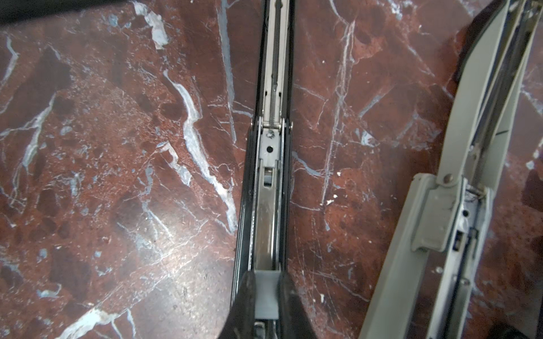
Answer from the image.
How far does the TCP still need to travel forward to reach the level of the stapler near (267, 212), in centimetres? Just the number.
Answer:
2.6
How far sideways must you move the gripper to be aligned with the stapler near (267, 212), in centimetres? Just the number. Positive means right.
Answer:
0.3
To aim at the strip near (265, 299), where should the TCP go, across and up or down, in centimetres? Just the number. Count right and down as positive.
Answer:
[0.2, 0.4]
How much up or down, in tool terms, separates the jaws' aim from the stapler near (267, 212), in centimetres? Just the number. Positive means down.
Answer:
-1.9
